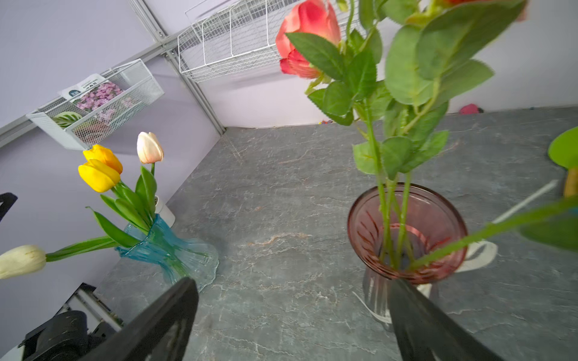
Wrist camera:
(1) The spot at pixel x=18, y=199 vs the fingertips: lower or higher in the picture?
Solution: Higher.
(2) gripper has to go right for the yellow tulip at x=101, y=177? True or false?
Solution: False.
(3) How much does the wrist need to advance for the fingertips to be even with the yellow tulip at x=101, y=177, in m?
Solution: 0.188 m.
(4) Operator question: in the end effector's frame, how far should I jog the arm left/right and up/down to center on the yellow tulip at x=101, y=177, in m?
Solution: Left 0.268 m, down 0.041 m.
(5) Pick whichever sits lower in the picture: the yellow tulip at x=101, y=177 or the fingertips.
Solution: The fingertips.
